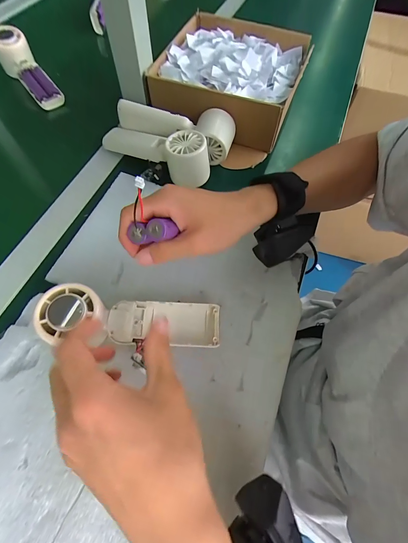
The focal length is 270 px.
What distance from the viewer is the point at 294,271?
325 millimetres

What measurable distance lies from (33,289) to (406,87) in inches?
40.56

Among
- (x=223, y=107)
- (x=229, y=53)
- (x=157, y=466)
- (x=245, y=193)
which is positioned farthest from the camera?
(x=229, y=53)

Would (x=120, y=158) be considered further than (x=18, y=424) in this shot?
Yes

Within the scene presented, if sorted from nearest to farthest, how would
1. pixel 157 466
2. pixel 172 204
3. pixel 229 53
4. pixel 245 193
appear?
pixel 157 466, pixel 172 204, pixel 245 193, pixel 229 53

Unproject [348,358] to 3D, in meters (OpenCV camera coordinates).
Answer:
(0.145, 0.087, 0.273)

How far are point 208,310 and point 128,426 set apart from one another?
5.79 inches

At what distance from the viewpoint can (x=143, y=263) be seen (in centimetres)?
24.1

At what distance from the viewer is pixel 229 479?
0.220m

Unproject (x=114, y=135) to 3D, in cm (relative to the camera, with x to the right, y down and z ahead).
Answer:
(-13.1, -20.0, 40.0)

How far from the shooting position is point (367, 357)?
25.9 cm

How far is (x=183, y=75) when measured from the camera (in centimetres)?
39.3

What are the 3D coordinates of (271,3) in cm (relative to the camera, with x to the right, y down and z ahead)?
(10.9, -43.6, 44.2)

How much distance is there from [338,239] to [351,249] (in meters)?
0.084

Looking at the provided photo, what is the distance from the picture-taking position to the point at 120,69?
15.12 inches

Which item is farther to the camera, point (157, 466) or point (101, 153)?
point (101, 153)

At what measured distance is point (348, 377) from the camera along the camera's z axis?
277 mm

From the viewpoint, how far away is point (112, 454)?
0.454 feet

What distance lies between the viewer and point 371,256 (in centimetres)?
117.1

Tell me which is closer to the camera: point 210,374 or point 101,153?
point 210,374

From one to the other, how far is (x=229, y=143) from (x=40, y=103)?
328 mm

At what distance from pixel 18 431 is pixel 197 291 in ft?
0.683

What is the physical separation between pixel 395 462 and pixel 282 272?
7.57 inches
